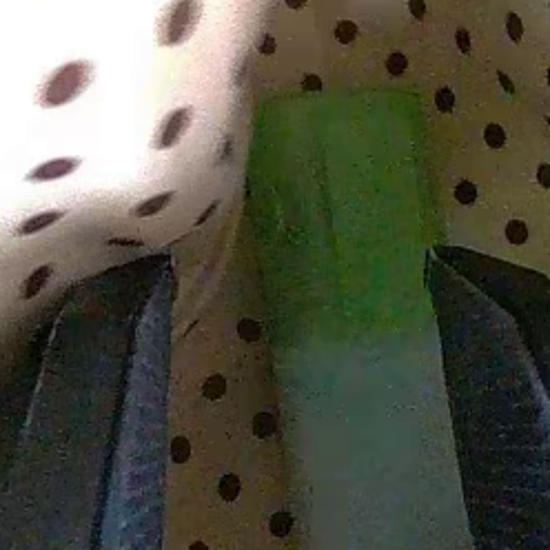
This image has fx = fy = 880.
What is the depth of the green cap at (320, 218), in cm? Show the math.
Real size ≈ 2.4 cm
Edges: (253, 228), (431, 202)
Size in the image = √((431 - 253)² + (228 - 202)²) = 180 px
Depth = focal length · real size / size in the image = 880 · 2.4 / 180 = 11.7 cm
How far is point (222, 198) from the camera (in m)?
0.104
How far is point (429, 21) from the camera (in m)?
0.121
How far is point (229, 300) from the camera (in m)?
0.118
